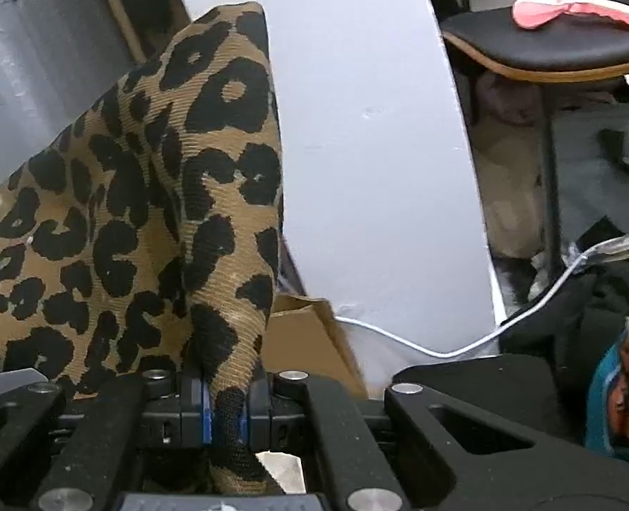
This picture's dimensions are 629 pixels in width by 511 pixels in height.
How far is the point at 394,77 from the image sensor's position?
0.492m

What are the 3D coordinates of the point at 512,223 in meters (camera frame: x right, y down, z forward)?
(0.328, -0.048, 0.823)

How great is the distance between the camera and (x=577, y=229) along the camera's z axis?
0.707 m

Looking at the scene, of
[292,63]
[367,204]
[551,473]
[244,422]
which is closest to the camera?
[551,473]

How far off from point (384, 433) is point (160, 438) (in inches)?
1.58

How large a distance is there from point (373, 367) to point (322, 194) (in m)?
0.263

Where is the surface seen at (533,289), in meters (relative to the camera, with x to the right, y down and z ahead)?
(0.352, 0.056, 0.791)

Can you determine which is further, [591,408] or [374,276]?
[374,276]

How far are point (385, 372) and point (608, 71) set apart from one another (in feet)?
1.584

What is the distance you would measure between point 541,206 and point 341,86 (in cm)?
44.0

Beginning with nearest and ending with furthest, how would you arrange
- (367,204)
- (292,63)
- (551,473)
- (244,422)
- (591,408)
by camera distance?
(551,473) → (244,422) → (591,408) → (292,63) → (367,204)

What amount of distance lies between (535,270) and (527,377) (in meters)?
0.288

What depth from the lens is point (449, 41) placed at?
0.680 m

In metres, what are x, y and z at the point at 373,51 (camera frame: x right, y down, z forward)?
(0.061, -0.194, 0.479)

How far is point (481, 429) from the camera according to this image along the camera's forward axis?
3.07 inches

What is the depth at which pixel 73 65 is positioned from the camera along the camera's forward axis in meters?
0.741

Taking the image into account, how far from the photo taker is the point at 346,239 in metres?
0.602

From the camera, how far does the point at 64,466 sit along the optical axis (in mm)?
59

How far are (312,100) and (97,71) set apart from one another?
0.484 m

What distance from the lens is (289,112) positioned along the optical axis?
0.522 m

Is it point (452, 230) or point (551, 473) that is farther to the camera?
point (452, 230)

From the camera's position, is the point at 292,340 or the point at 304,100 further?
the point at 292,340

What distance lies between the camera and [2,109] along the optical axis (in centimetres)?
64.2
